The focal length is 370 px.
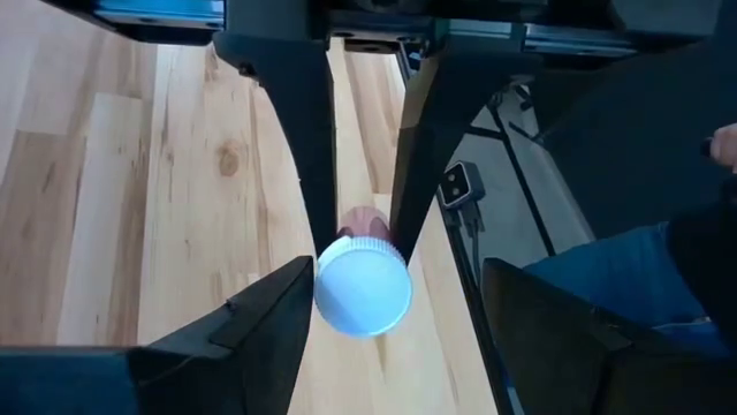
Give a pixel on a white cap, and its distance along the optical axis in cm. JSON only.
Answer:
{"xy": [363, 286], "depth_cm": 9.9}

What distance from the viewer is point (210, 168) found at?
34.0 centimetres

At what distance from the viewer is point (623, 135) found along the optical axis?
1.881 meters

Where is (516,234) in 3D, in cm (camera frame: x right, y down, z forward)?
(74.2, 12.2, 189.7)

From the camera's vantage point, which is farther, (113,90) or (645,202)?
(645,202)

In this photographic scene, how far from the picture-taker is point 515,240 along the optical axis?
187.4 cm

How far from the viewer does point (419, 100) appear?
0.117m

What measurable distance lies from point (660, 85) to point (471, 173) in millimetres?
1850

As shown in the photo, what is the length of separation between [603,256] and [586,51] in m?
0.884

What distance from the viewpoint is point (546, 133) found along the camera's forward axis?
2311 millimetres

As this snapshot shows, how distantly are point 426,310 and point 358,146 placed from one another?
0.662 feet

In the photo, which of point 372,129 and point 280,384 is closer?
point 280,384

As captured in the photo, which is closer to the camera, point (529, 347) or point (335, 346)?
point (529, 347)

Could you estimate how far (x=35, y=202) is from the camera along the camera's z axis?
26.3 centimetres

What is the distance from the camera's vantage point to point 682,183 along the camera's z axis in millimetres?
1649

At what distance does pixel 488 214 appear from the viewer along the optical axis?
1.860m

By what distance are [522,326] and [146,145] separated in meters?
0.339

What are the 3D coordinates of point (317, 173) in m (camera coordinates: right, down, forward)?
(-0.016, -0.011, 0.112)
